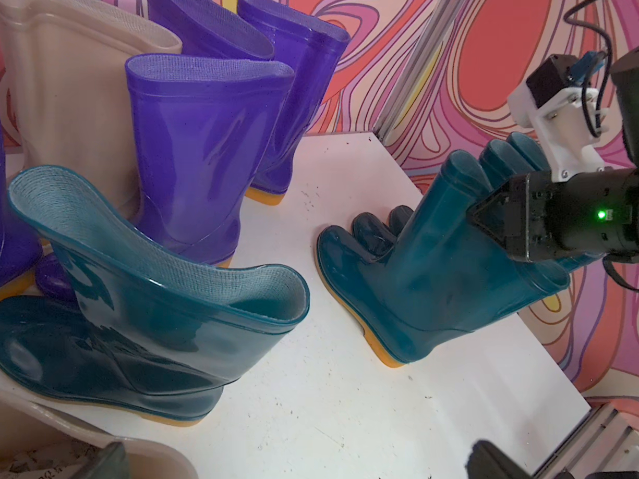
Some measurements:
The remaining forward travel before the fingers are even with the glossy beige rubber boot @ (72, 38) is 30.0 cm.
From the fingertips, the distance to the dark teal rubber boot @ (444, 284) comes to 37.9 cm.
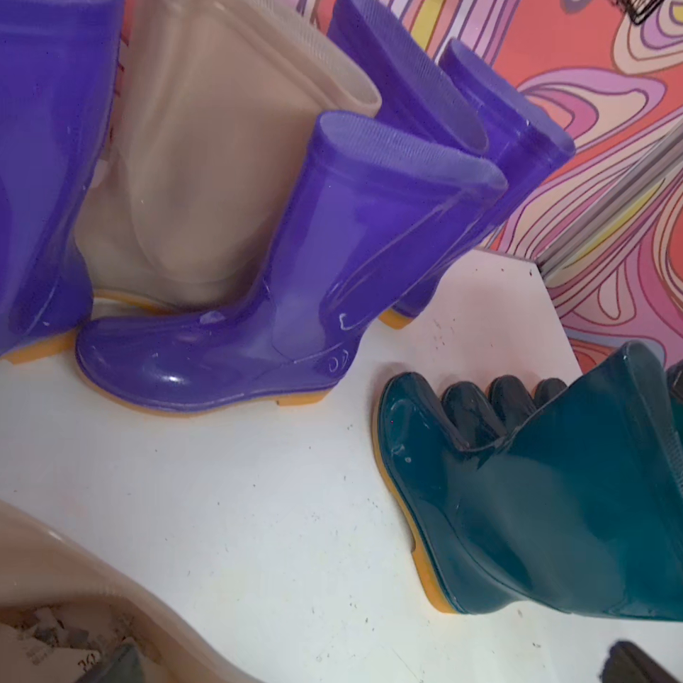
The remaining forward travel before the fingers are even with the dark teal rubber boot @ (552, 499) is 23.2 cm.
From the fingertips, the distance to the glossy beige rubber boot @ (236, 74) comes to 33.6 cm.
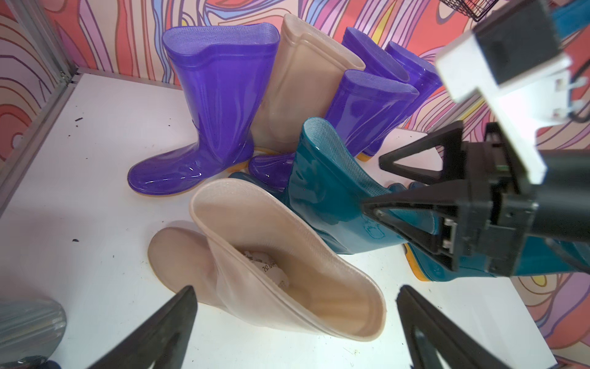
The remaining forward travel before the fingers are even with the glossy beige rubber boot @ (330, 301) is 7.5 cm.
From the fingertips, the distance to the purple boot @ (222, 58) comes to 26.6 cm.
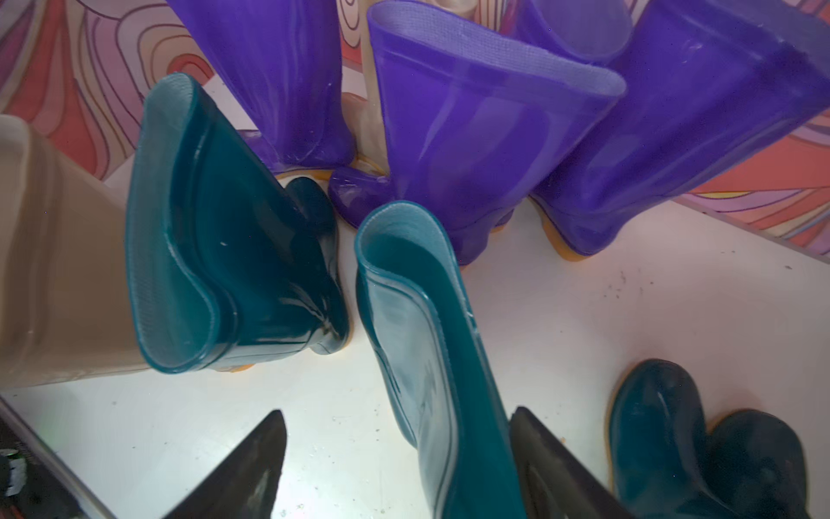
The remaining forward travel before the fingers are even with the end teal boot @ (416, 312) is 5.7 cm.
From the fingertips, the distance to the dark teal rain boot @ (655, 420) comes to 35.1 cm.
